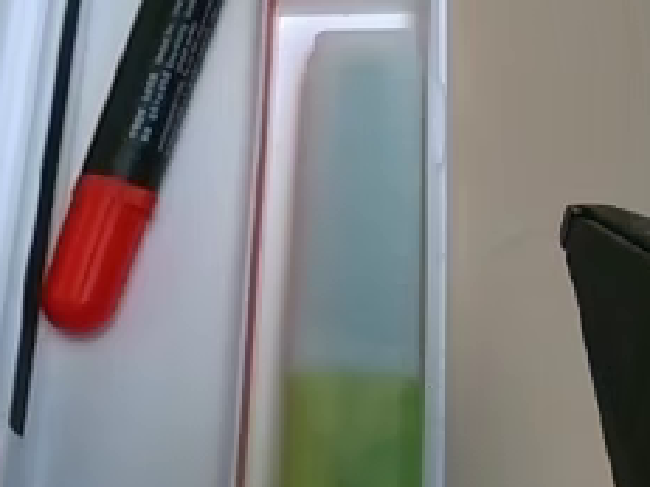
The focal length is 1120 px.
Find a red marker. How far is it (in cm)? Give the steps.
Position in the image: (153, 83)
Edges: (116, 71), (191, 97)
Size in the image = √((191 - 116)² + (97 - 71)²) = 79 px
Actual size ≈ 1.7 cm
Distance from the camera = focal length × actual size / size in the image = 1120 × 1.7 / 79 = 24.1 cm
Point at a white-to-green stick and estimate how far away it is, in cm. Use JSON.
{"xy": [353, 294], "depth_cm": 22.7}
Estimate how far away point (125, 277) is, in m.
0.24
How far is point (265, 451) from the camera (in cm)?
22.2
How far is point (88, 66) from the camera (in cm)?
26.0
